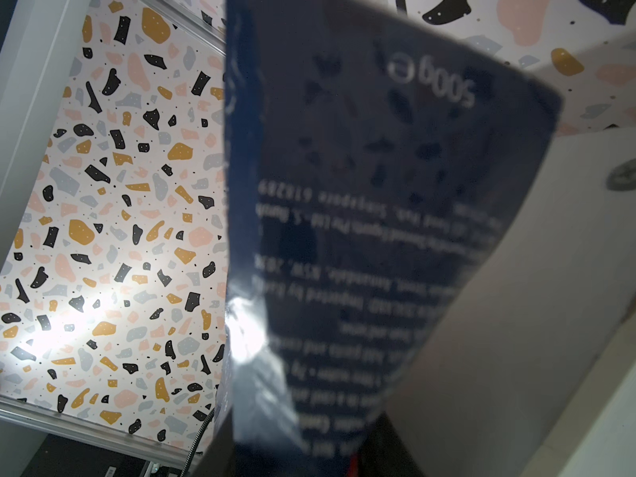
In camera coordinates, the surface at (578, 83) has a depth of 26.0 cm.
Of the surface at (112, 72) and the surface at (214, 361), the lower depth value goes to the surface at (112, 72).
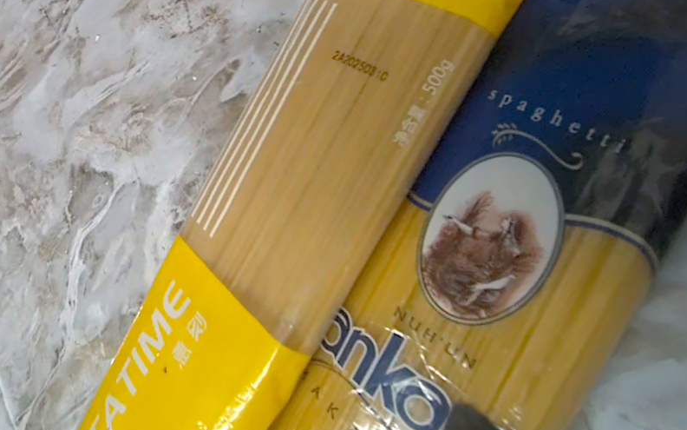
In camera coordinates, the surface at (343, 112) has a depth of 23.9 cm.
Of the surface at (88, 21) and the surface at (507, 66), the lower depth value goes to the surface at (507, 66).
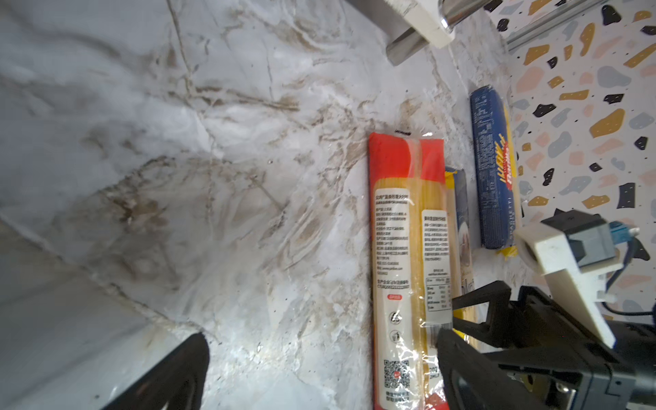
In camera coordinates, the surface at (270, 31) has a depth of 18.5 cm.
Of the surface at (295, 67) and the surface at (219, 188), the lower depth value goes to the surface at (219, 188).
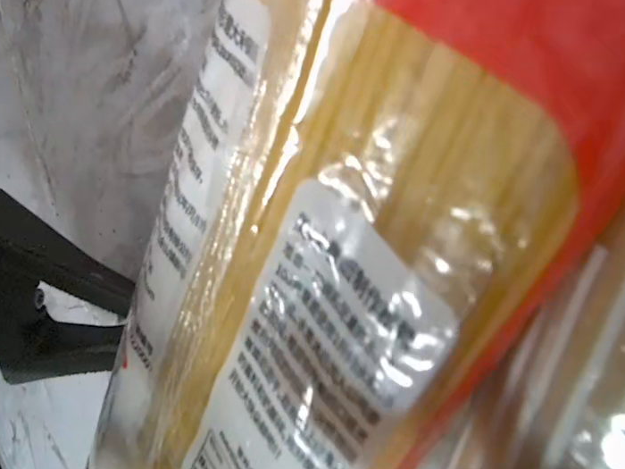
In camera coordinates, the surface at (500, 400) has a depth of 9.6 cm.
Of the surface at (156, 78) and the surface at (583, 294), the lower depth value goes to the surface at (583, 294).
